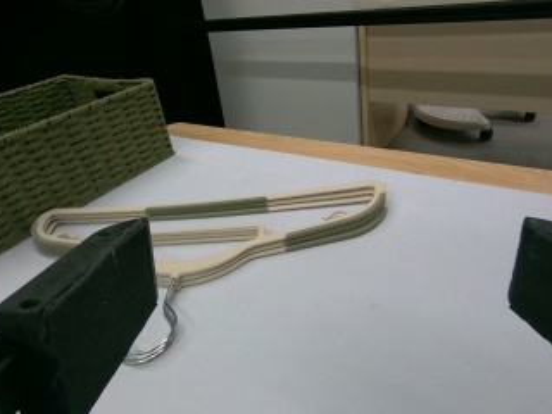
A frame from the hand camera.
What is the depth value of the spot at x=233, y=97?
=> 191.2 cm
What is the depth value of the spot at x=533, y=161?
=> 151.7 cm
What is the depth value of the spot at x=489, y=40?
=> 118.8 cm
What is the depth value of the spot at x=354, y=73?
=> 148.3 cm
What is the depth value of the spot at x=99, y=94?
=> 67.0 cm
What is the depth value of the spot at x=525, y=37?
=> 112.3 cm
